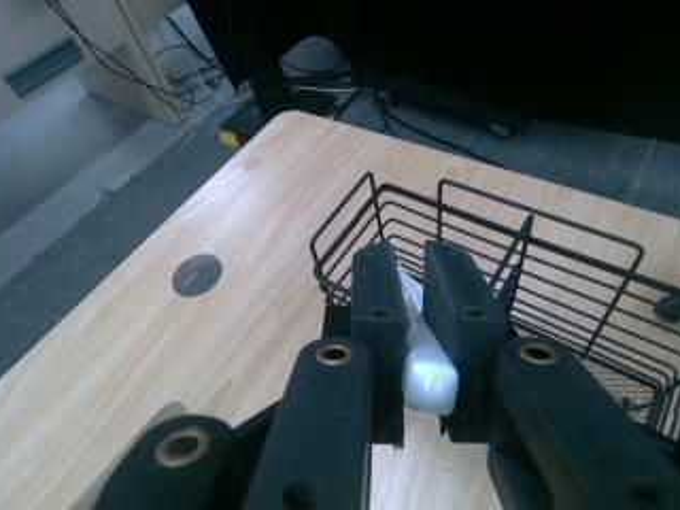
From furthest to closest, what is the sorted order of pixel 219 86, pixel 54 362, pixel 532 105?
pixel 219 86 → pixel 532 105 → pixel 54 362

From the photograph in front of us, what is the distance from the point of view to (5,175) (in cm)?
165.8

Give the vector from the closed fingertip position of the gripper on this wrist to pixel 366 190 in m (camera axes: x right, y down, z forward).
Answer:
(0.014, -0.075, 0.370)

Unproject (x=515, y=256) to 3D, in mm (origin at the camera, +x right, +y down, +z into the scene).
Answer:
(154, 1, 397)

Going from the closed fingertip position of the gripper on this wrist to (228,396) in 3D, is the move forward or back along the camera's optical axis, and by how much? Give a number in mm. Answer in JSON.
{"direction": "forward", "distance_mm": 255}

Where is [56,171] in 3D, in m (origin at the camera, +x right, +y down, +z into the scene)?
(-0.980, -0.291, 1.630)

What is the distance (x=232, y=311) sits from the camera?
417 millimetres

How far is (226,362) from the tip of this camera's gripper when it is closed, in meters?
0.306

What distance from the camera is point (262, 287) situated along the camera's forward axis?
16.82 inches

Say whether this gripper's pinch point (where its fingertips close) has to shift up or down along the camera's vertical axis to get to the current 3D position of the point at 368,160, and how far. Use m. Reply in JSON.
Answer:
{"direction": "up", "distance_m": 0.112}

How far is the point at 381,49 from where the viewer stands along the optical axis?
1395 mm

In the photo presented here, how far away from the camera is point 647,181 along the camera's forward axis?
3.894 ft

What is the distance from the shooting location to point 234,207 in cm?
49.9

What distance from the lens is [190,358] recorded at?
0.396 meters

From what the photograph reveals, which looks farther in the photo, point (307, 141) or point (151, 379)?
point (307, 141)

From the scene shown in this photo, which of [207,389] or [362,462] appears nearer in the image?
[362,462]

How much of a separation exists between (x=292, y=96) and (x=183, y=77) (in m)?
0.572

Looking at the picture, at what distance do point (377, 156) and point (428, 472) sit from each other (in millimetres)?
329

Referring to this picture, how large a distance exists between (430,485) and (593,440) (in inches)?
11.21

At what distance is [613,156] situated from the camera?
4.130 feet

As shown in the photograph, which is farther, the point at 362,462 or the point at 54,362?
the point at 54,362

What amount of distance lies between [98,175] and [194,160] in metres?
0.333

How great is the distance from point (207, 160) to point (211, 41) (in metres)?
0.363

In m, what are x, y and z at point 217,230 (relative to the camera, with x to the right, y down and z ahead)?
(-0.126, -0.025, 0.483)

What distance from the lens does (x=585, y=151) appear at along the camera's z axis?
128.7 cm

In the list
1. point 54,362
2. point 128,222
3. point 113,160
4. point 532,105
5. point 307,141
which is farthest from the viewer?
point 113,160

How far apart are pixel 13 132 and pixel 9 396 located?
71.69 inches
